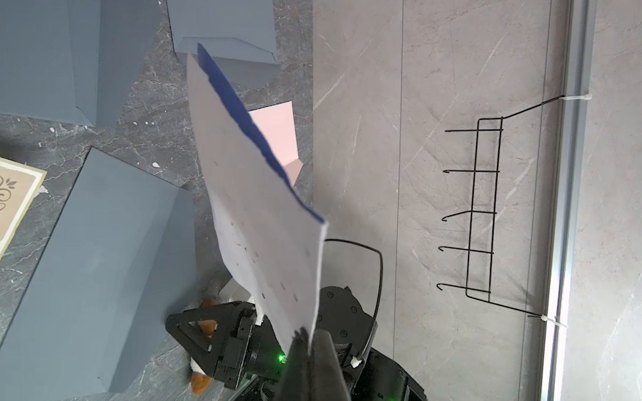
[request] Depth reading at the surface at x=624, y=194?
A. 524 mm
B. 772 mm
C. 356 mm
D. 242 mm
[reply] A
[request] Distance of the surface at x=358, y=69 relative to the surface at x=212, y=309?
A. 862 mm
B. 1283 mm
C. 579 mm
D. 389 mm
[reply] C
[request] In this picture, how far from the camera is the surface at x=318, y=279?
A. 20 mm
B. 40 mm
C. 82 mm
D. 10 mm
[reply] C
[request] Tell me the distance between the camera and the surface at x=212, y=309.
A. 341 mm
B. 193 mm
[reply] A
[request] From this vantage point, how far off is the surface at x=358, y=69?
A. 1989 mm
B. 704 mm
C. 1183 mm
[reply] B
